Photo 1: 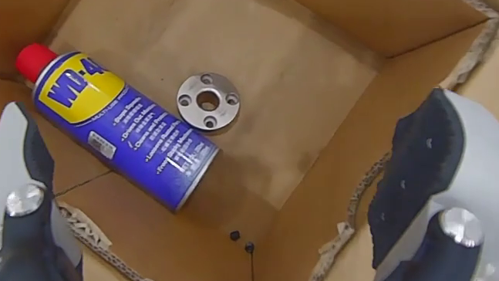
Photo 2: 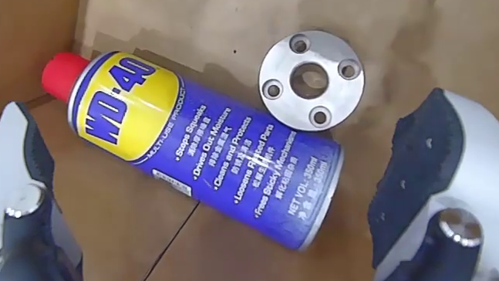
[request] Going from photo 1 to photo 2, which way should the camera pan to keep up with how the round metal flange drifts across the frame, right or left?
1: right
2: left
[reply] 1
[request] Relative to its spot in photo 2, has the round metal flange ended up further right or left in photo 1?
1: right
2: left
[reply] 2
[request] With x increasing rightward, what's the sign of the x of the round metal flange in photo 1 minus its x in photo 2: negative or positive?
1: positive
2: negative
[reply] 2
